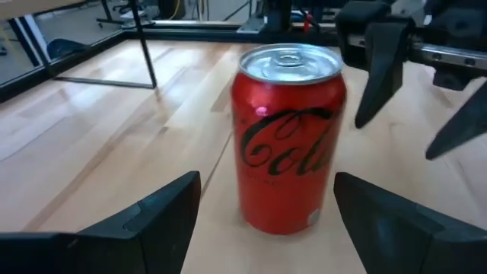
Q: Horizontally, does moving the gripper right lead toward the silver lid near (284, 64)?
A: Yes.
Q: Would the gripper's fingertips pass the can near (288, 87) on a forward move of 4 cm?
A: Yes.
